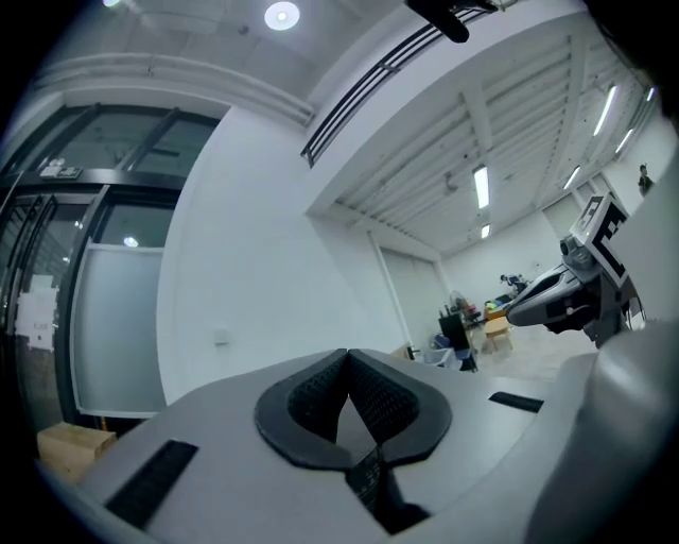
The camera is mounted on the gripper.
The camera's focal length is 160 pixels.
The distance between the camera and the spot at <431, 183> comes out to 1.99 m.
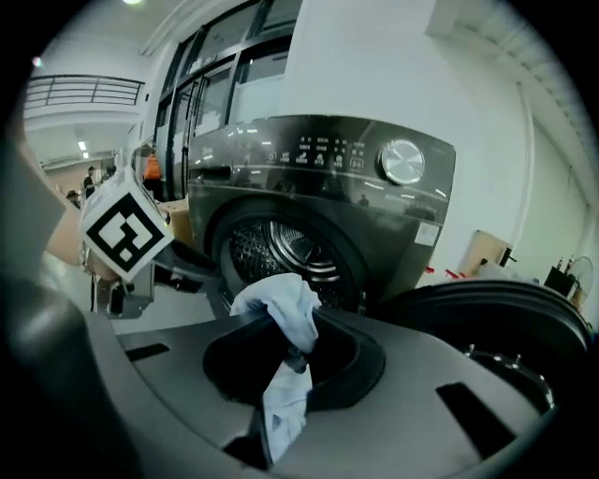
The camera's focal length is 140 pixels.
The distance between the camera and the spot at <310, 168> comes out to 0.20 m.
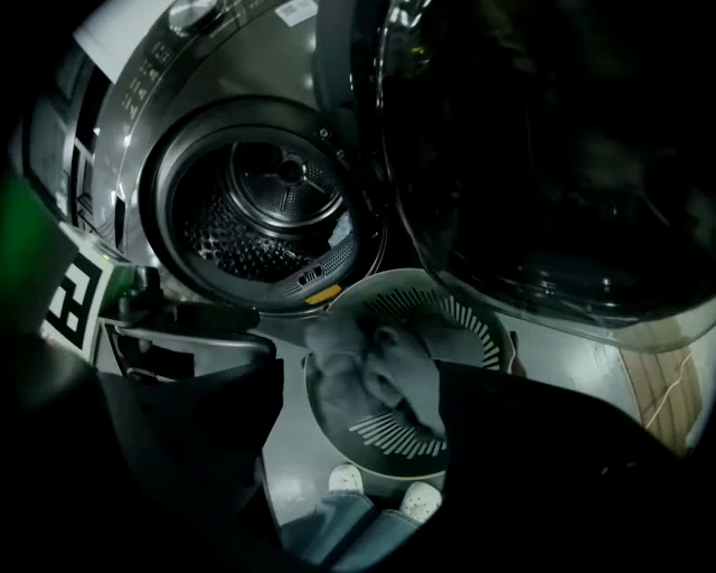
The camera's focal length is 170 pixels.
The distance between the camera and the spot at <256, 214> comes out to 0.66 m.
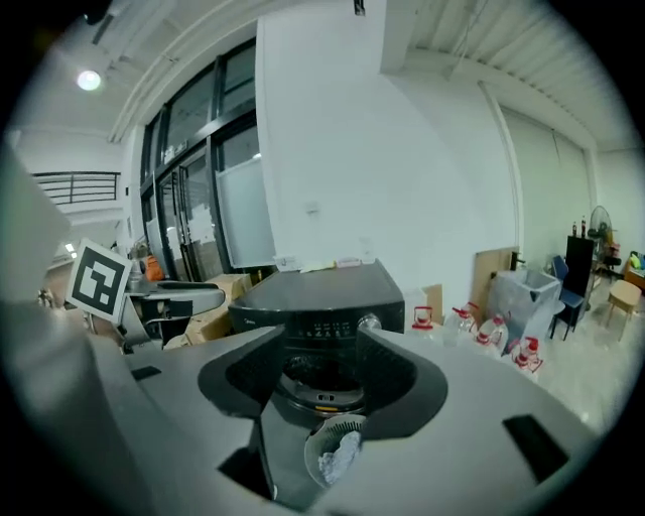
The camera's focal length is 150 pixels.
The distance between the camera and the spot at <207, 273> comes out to 2.00 m.
